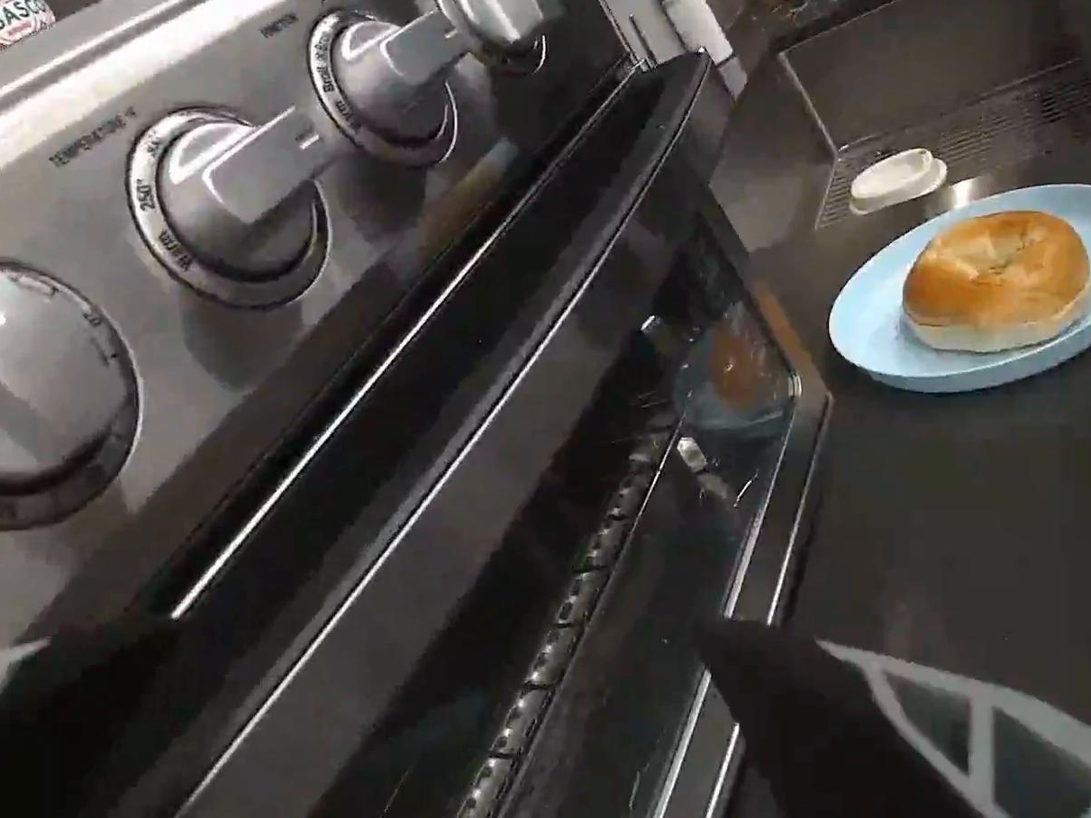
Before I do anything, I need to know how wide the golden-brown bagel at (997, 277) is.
9.5 cm.
